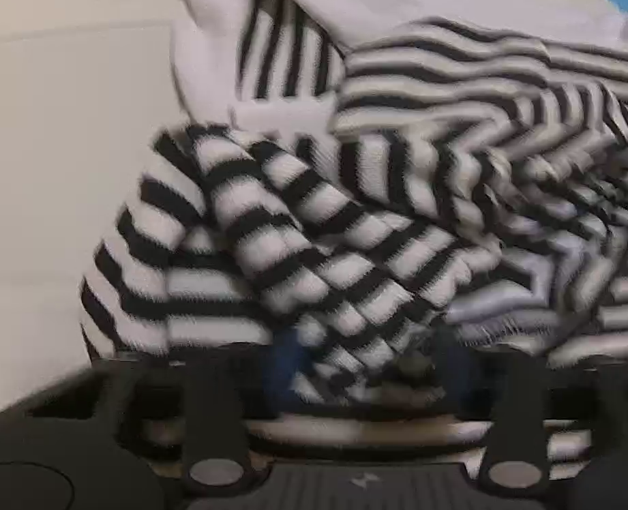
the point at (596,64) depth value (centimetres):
26
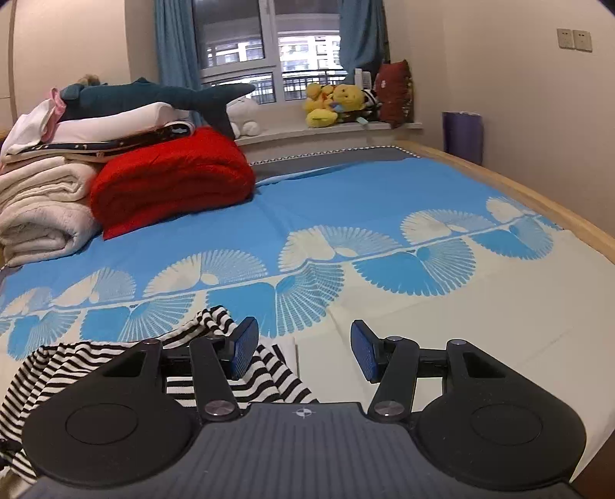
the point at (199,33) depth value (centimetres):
156
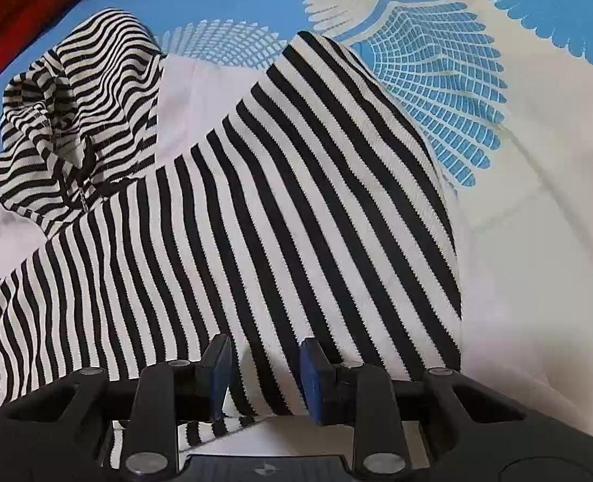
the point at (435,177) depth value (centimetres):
19
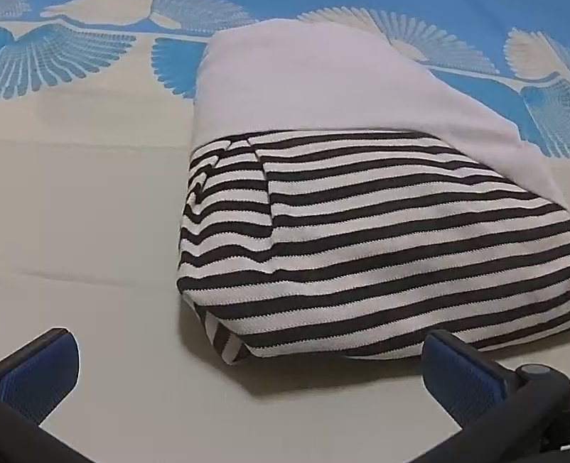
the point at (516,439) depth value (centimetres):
7
